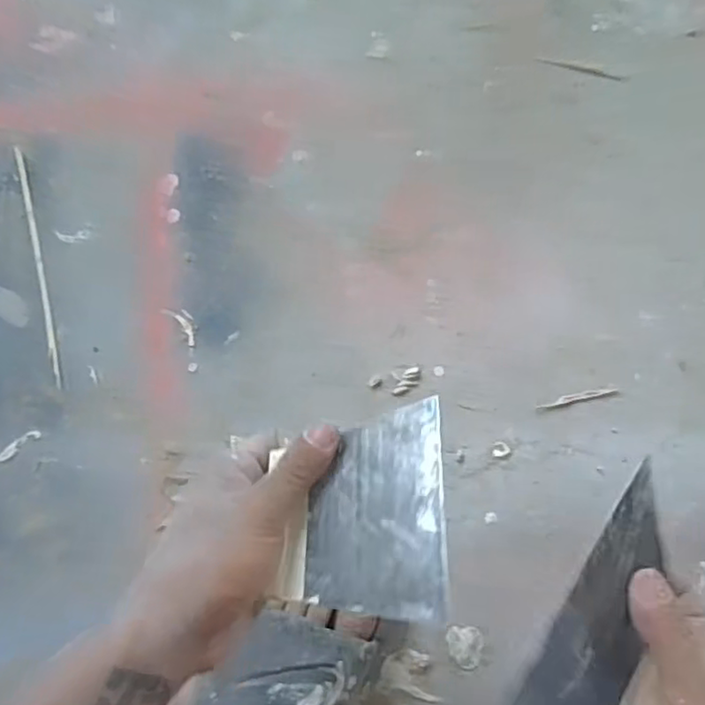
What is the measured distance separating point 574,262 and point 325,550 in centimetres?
35.1

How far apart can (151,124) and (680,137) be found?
1.549 feet

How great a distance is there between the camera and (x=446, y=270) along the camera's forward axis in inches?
22.27

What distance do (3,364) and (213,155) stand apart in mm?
257

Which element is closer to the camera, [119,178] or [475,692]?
[475,692]

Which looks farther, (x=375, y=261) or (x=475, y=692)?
(x=375, y=261)

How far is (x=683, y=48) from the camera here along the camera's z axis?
59.4cm

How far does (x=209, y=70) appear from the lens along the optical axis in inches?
23.79

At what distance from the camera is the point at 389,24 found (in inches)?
23.75

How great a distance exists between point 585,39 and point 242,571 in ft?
1.812

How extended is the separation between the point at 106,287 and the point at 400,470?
35.6cm

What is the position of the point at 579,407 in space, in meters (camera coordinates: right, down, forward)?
(0.187, 0.046, 0.544)

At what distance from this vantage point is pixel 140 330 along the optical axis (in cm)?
56.5

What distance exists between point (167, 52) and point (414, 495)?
491mm

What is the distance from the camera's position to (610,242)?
1.847 feet

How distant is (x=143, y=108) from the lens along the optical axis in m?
0.597

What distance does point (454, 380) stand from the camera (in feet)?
1.811

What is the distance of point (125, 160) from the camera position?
0.592m

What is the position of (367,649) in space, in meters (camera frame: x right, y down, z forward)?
(0.011, 0.216, 0.479)

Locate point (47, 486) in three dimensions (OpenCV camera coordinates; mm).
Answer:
(-258, 113, 555)
